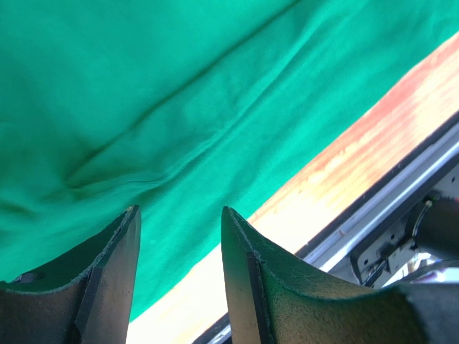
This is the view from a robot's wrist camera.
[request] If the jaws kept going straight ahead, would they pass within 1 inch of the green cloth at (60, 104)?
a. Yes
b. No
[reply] b. No
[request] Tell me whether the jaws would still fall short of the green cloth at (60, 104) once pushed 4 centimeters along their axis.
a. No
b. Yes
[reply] b. Yes
